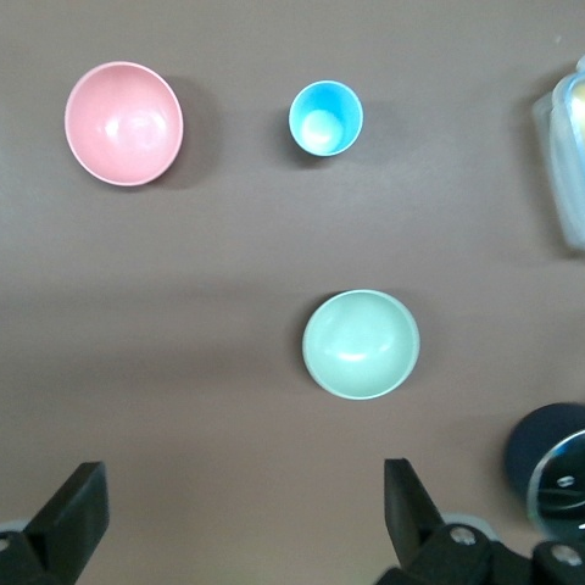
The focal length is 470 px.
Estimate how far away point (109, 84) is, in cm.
54.2
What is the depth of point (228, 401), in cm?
63.6
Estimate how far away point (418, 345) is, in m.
0.62
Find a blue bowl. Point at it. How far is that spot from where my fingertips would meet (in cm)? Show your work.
Where the fingertips would meet: at (247, 466), depth: about 16.4 cm
Blue bowl: at (326, 112), depth: about 56.5 cm
Forward = object depth - fingertip depth = 56.5 - 16.4 = 40.1 cm
Right of the fingertips: about 6.8 cm
Down from the fingertips: about -27.8 cm
Straight-line distance = sqrt(forward^2 + right^2 + down^2) = sqrt(40.1^2 + 6.8^2 + (-27.8)^2) = 49.3 cm
